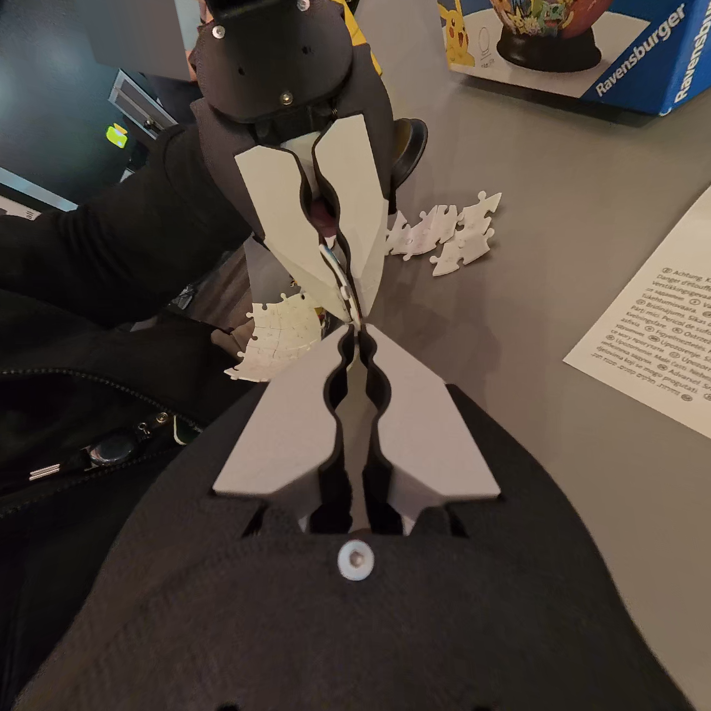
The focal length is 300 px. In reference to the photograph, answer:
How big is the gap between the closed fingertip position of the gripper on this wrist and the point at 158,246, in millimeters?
265

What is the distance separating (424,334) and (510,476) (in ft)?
0.483

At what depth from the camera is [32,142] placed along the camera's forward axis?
2642 mm

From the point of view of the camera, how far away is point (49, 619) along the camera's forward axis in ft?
0.579

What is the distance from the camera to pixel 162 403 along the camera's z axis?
25.0 centimetres

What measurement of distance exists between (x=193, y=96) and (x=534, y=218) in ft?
7.278

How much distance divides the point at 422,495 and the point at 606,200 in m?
0.186

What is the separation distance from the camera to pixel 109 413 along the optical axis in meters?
0.252

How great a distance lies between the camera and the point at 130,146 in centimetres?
286.4

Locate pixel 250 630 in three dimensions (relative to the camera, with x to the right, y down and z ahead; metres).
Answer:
(-0.015, 0.039, 0.042)

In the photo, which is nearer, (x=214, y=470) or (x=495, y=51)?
(x=214, y=470)

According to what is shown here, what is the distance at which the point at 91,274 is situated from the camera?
31.7cm

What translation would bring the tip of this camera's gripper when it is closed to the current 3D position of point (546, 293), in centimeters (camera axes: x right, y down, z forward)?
(10.4, -1.9, 1.0)

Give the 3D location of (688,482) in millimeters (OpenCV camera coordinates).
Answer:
(122, 46, 109)

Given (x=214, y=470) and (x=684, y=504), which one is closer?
(x=214, y=470)

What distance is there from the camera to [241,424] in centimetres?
8.0

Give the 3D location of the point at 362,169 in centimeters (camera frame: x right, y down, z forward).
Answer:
(0.3, -8.7, 14.0)

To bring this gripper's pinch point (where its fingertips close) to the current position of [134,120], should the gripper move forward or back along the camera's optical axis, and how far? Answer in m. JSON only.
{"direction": "forward", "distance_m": 1.264}

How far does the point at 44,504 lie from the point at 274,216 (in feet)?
0.792

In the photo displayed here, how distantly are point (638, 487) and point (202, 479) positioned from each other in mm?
155

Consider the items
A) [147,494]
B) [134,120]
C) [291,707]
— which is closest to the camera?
[291,707]

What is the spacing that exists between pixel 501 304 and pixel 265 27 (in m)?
0.180

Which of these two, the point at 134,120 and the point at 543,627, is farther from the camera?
the point at 134,120

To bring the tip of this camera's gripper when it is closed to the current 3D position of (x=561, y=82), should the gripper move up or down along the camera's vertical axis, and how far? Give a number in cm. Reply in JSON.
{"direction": "up", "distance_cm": 14.4}

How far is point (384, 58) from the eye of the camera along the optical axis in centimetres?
38.4

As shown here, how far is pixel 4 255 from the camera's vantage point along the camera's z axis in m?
0.281

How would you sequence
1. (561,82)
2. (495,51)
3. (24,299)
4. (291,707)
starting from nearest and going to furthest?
1. (291,707)
2. (561,82)
3. (495,51)
4. (24,299)
